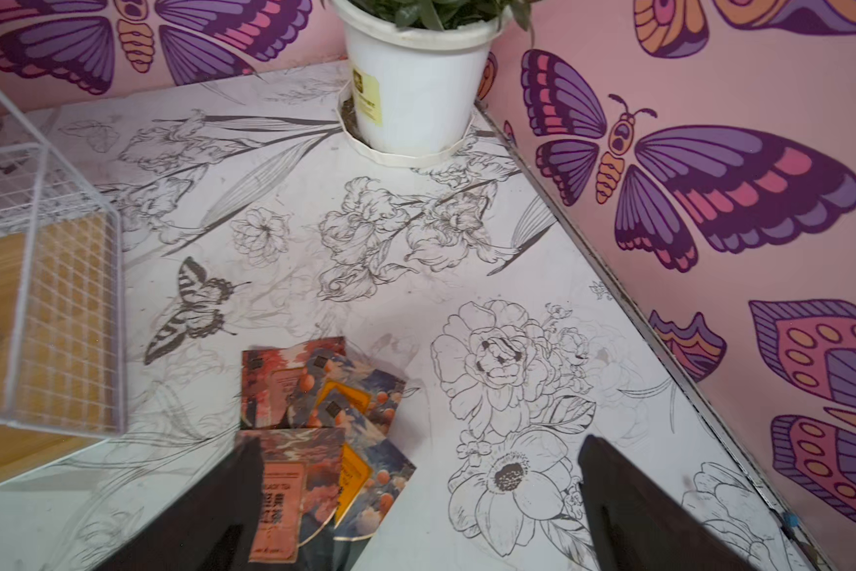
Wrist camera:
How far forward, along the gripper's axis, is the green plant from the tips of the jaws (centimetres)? 21.1
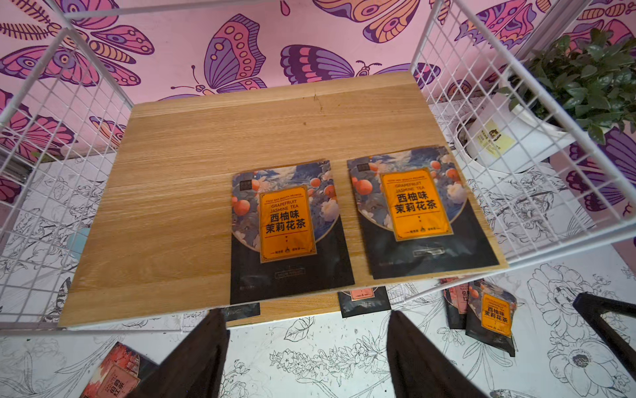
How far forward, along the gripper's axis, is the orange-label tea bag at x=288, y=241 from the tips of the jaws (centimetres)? 6.3
